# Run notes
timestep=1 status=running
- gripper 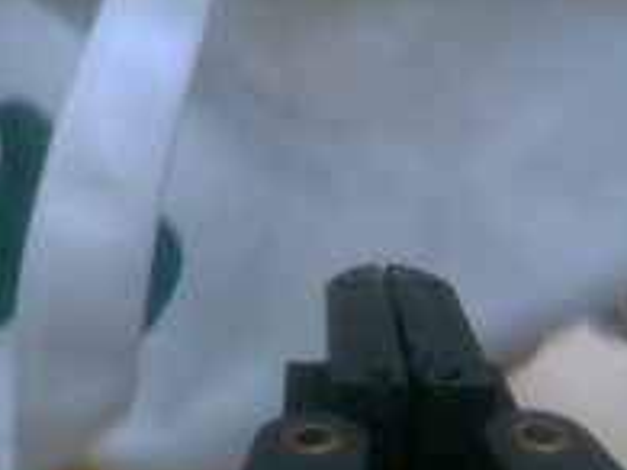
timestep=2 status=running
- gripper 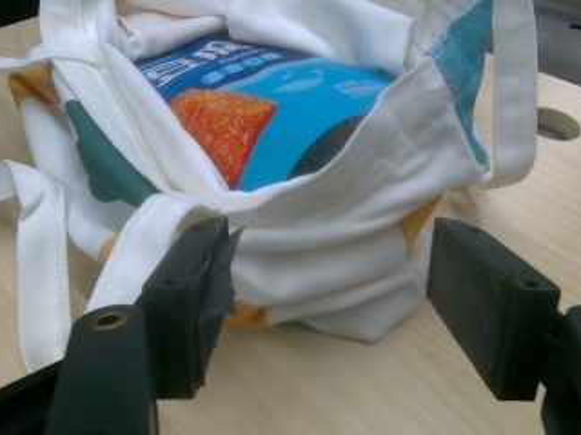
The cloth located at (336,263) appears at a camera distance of 176 mm.
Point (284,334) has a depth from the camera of 222 mm.
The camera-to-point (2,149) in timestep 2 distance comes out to 328 mm.
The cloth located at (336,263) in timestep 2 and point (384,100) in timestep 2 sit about 72 mm from each other.
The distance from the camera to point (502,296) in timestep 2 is 73 mm.
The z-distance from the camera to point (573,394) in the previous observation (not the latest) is 372 mm.
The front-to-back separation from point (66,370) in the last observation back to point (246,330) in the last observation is 170 mm.
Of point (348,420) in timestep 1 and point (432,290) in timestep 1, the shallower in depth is point (348,420) in timestep 1.
